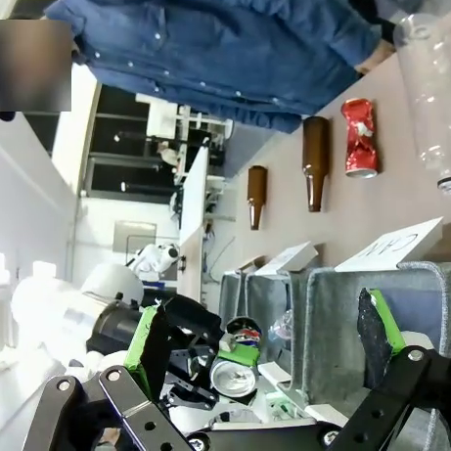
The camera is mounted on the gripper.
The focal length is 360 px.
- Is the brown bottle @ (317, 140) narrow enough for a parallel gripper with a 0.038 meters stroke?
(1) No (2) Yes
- 1
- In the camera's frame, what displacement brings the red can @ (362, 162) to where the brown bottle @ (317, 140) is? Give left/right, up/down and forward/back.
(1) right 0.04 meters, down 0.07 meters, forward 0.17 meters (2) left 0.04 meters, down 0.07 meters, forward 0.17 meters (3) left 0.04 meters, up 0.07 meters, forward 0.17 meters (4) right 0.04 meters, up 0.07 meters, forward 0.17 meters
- 3
